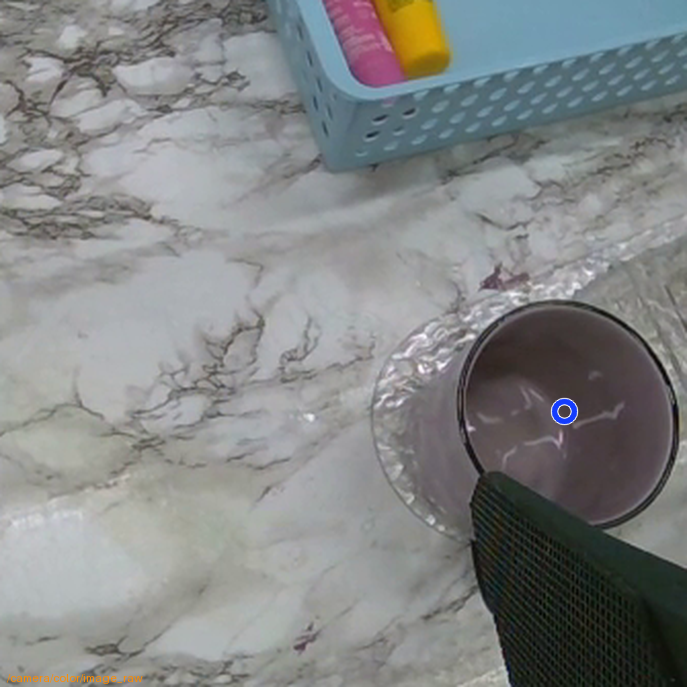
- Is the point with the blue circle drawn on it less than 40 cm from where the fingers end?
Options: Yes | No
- Yes
